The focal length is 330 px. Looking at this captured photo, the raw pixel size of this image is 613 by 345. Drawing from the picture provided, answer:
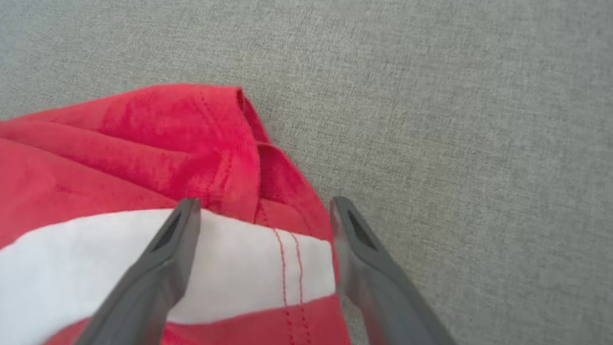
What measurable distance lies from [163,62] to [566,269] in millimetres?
183

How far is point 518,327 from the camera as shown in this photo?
105mm

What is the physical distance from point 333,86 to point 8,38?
0.720 ft

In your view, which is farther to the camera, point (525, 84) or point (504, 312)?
point (525, 84)

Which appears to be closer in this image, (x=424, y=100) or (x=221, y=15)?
(x=424, y=100)

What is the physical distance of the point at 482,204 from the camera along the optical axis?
0.383 feet

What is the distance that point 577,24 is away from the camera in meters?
0.133

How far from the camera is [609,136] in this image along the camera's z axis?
0.118m

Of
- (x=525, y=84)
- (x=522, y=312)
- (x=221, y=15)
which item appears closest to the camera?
(x=522, y=312)

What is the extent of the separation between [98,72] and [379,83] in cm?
14.5

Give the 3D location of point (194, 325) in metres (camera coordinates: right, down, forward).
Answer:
(-0.032, 0.044, 0.090)

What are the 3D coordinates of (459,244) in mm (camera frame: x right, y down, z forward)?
(51, 24, 114)

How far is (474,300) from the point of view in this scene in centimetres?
10.9

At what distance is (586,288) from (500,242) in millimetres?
27

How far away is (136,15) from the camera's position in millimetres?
173

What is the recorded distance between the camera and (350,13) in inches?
5.91

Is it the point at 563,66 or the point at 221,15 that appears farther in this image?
the point at 221,15

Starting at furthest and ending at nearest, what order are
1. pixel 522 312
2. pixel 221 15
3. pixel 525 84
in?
pixel 221 15, pixel 525 84, pixel 522 312

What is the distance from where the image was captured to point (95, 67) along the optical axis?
0.165m

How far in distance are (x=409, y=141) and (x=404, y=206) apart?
0.025m

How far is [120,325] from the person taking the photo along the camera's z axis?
0.060m

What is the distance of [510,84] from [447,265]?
72 millimetres

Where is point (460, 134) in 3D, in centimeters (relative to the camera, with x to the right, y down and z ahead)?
(5.6, -1.4, 12.5)
